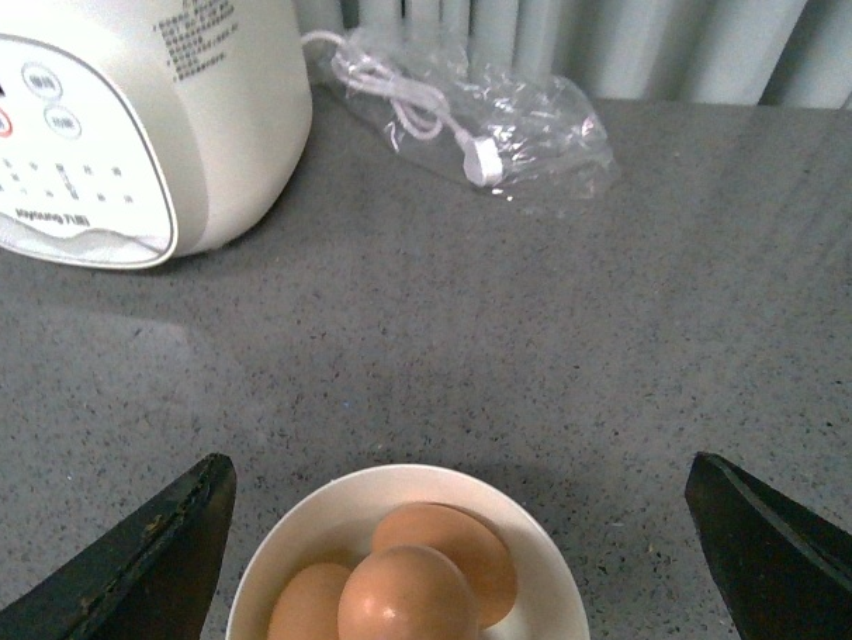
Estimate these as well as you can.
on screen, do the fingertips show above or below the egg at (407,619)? above
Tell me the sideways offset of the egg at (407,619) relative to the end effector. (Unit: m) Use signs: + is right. -0.007
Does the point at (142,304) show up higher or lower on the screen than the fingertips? higher
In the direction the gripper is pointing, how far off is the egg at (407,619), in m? 0.017
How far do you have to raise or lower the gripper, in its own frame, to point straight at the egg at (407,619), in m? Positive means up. -0.070
